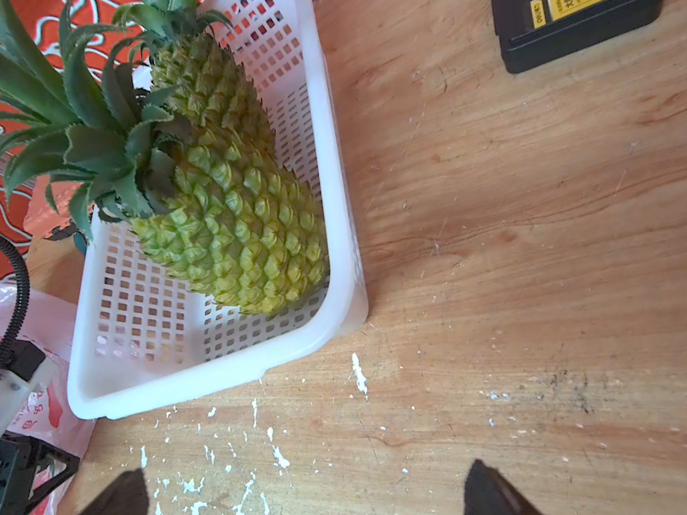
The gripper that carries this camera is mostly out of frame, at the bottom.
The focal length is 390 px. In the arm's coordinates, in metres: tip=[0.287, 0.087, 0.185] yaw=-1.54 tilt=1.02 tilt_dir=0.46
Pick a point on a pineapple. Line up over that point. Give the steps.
Pineapple: at (223, 216)
Going straight down, the gripper lands at: (478, 474)
Offset right in the image ~ -0.093 m
Offset up in the image ~ 0.130 m
Image right, in the arm's axes = (cos(yaw), sin(yaw)) = (cos(-1.54), sin(-1.54)) = (0.031, -1.000)
Image up, in the arm's axes = (-sin(yaw), cos(yaw)) = (1.000, 0.031)
Move = offset right * image right + offset up * image up = -0.093 * (0.031, -1.000) + 0.130 * (1.000, 0.031) = (0.127, 0.097) m
Target = tip + move = (0.287, 0.087) + (0.127, 0.097) = (0.414, 0.184) m
Length of the move = sqrt(0.127**2 + 0.097**2) = 0.160 m
Lined up to begin with (within 0.02 m)? 0.160 >= 0.02, so no
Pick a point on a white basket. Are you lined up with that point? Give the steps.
White basket: at (162, 348)
Going straight down, the gripper lands at: (478, 474)
Offset right in the image ~ -0.262 m
Offset up in the image ~ 0.097 m
Image right, in the arm's axes = (cos(yaw), sin(yaw)) = (cos(-1.54), sin(-1.54)) = (0.031, -1.000)
Image up, in the arm's axes = (-sin(yaw), cos(yaw)) = (1.000, 0.031)
Move = offset right * image right + offset up * image up = -0.262 * (0.031, -1.000) + 0.097 * (1.000, 0.031) = (0.089, 0.265) m
Target = tip + move = (0.287, 0.087) + (0.089, 0.265) = (0.376, 0.352) m
Length of the move = sqrt(0.089**2 + 0.265**2) = 0.280 m
Lined up (within 0.02 m)? 0.280 >= 0.02, so no
